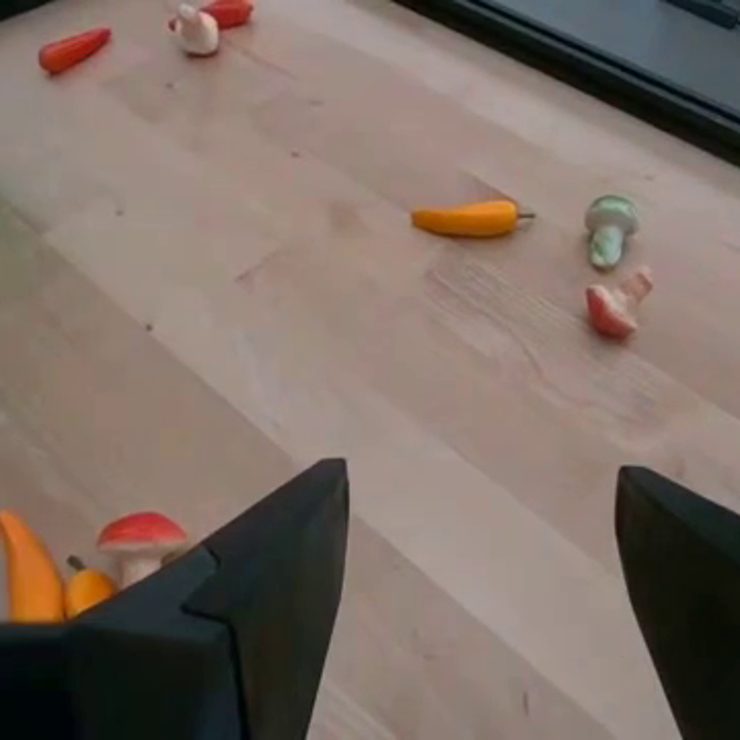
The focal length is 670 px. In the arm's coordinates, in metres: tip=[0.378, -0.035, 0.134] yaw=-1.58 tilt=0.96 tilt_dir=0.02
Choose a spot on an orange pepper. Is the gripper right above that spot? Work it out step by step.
Orange pepper: at (467, 218)
Spot straight below the gripper: (478, 668)
Offset right in the image ≈ 0.003 m
Offset up in the image ≈ 0.212 m
Image right, in the arm's axes = (cos(yaw), sin(yaw)) = (cos(-1.58), sin(-1.58)) = (-0.009, -1.000)
Image up, in the arm's axes = (-sin(yaw), cos(yaw)) = (1.000, -0.009)
Move = offset right * image right + offset up * image up = 0.003 * (-0.009, -1.000) + 0.212 * (1.000, -0.009) = (0.212, -0.005) m
New position = tip + move = (0.378, -0.035) + (0.212, -0.005) = (0.590, -0.040) m
Distance to move = sqrt(0.212^2 + (-0.005)^2) = 0.212 m
Lined up (within 0.02 m)? 0.212 >= 0.02, so no
